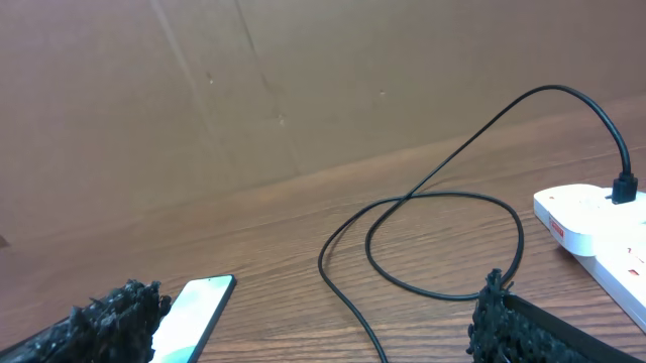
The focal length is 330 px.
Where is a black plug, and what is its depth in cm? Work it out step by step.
Location: (624, 185)
Endpoints: (623, 202), (626, 174)
Size in the image = sqrt((626 - 623)^2 + (202 - 174)^2) = 28 px
True size ≈ 2.2 cm
Depth = focal length * true size / size in the image = 330 * 2.2 / 28 = 25.9 cm
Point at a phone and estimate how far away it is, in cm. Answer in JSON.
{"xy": [183, 334], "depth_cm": 35.4}
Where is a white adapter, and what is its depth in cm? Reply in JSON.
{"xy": [598, 227], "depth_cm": 25.1}
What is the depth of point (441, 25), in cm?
51.6
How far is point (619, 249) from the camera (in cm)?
25.6
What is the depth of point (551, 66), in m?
0.524
